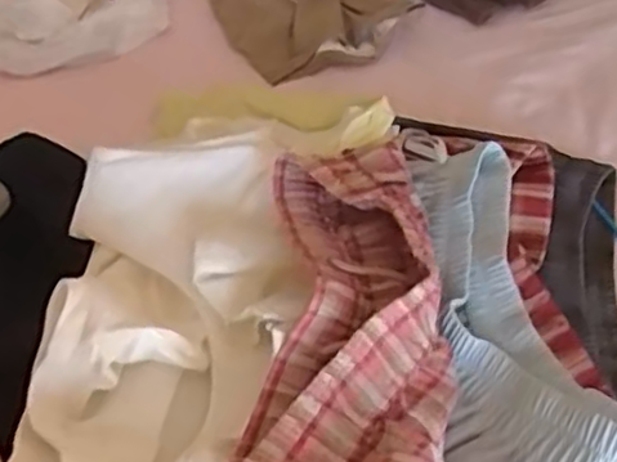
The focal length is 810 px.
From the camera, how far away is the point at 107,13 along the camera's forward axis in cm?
90.9

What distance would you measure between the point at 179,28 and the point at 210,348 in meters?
0.466

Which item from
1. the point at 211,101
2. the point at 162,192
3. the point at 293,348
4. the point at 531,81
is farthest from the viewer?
the point at 211,101

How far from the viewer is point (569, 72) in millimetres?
757

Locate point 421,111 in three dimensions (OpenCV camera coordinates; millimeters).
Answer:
(107, -114, 756)

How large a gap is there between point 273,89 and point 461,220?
29.5 centimetres

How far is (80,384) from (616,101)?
499mm

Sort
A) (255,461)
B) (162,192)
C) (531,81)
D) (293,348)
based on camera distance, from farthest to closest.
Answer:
(531,81) > (162,192) > (293,348) > (255,461)

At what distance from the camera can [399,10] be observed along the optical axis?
2.670ft

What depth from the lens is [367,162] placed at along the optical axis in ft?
2.041

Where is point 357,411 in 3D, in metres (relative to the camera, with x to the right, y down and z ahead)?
(0.030, 0.105, 0.485)

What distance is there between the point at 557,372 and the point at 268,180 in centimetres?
25.1

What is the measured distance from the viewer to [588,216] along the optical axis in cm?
64.6

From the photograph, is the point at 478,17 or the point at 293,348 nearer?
the point at 293,348

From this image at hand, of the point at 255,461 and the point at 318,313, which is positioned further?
the point at 318,313

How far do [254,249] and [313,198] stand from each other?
59mm

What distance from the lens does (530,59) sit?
789 mm

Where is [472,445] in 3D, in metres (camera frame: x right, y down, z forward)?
(0.100, 0.131, 0.500)

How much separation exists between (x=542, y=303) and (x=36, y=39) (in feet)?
2.027

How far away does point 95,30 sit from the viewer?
0.903 m

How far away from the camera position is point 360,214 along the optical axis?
0.592 meters

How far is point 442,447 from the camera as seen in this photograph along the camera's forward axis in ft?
1.624

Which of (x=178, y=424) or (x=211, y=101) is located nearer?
(x=178, y=424)
